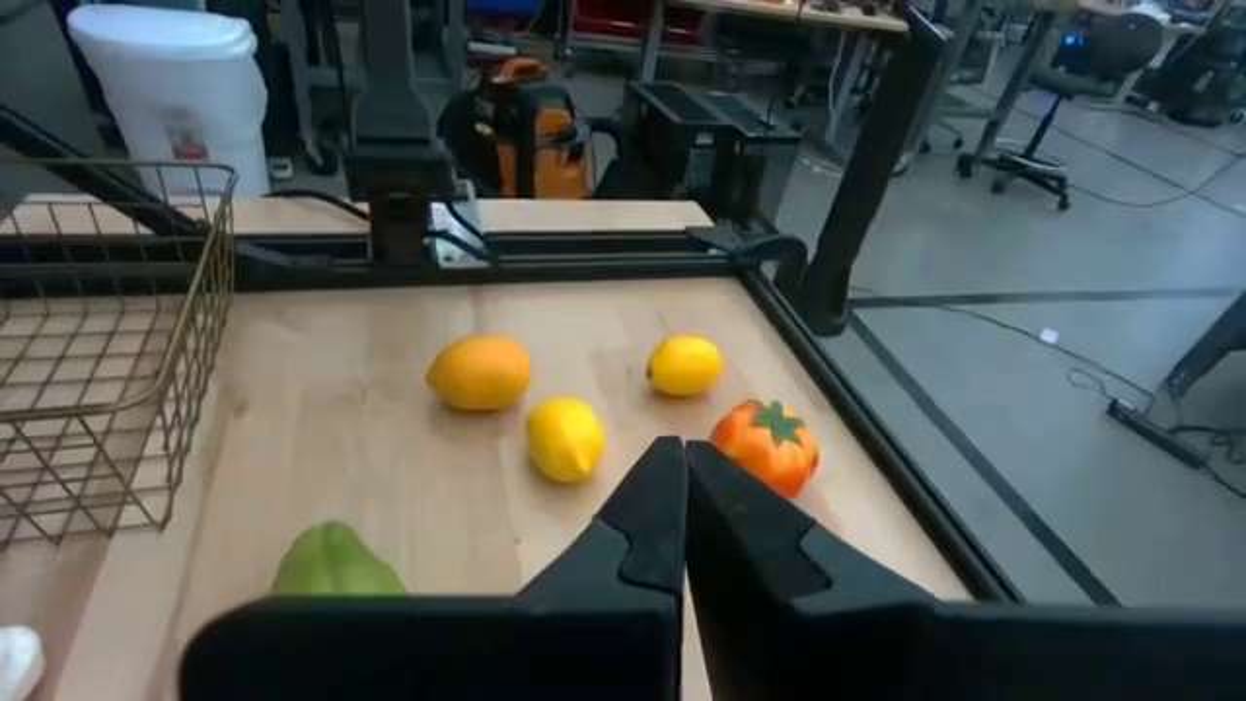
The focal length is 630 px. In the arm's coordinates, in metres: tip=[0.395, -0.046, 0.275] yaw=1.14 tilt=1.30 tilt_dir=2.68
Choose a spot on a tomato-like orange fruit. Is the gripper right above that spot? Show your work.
Tomato-like orange fruit: at (766, 446)
Where the gripper would land: below the picture
Error right in the picture ~ 0.109 m
Error up in the picture ~ 0.238 m
Picture right, in the arm's axes = (cos(yaw), sin(yaw)) = (cos(1.14), sin(1.14)) = (0.418, 0.909)
Picture up, in the arm's axes = (-sin(yaw), cos(yaw)) = (-0.909, 0.418)
Move = error right * picture right + error up * picture up = 0.109 * (0.418, 0.909) + 0.238 * (-0.909, 0.418) = (-0.171, 0.199) m
New position = tip + move = (0.395, -0.046) + (-0.171, 0.199) = (0.224, 0.153) m
Distance to move = sqrt((-0.171)**2 + 0.199**2) = 0.262 m
Lined up (within 0.02 m)? 0.262 >= 0.02, so no
